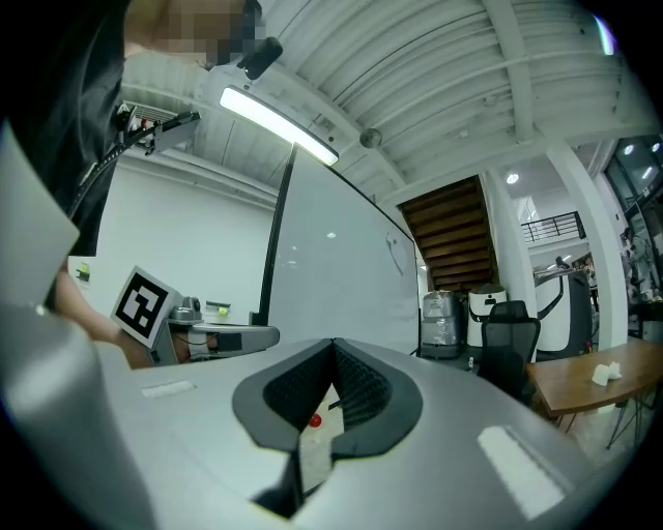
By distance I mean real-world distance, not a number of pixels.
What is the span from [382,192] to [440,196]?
86.1 centimetres

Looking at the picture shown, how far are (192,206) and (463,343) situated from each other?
14.192ft

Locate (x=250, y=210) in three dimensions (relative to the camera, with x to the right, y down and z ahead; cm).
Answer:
(-120.9, -77.5, 207.6)

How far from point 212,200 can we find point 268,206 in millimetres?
797

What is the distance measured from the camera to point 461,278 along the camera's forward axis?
246.7 cm

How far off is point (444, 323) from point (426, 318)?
29.7 cm

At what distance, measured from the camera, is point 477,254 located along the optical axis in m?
2.134

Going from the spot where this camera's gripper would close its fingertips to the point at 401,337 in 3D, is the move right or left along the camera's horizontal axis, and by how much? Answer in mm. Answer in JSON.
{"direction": "right", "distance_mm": 468}

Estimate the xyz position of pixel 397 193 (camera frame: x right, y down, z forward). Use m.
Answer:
(0.868, -0.949, 1.916)

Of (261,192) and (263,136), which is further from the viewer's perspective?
(261,192)

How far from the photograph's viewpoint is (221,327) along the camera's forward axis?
13.9 centimetres

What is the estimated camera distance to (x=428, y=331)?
2114 millimetres

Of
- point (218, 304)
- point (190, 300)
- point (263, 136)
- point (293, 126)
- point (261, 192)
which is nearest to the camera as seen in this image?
point (190, 300)

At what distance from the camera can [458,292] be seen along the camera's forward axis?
2.527 meters

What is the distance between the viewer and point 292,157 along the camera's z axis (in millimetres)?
480

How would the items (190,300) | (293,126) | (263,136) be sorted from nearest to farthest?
(190,300), (293,126), (263,136)

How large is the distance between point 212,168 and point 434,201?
296.6 centimetres

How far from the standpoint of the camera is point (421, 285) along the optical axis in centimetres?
394.4

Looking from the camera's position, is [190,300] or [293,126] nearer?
[190,300]

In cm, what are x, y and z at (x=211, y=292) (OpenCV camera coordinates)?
(-144.6, 34.7, 158.7)

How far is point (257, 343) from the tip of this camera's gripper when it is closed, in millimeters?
98

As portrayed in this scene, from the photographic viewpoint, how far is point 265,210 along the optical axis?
7.336ft

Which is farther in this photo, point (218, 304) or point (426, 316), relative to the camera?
point (426, 316)

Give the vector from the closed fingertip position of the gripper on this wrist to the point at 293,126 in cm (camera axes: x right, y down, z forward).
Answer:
(-31.4, -117.9, 92.0)

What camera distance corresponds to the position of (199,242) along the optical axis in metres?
1.579

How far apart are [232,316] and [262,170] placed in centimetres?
197.3

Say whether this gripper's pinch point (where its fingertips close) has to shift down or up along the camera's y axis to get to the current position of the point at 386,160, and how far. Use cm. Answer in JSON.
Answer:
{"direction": "up", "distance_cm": 120.0}
